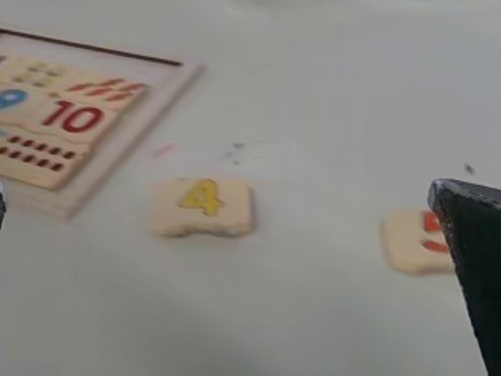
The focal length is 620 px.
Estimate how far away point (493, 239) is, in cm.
8.4
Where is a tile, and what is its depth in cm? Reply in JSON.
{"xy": [188, 206], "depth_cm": 22.1}
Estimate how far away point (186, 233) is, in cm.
21.5
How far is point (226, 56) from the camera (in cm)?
32.2
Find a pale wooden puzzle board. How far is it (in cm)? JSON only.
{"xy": [167, 77], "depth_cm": 30.3}
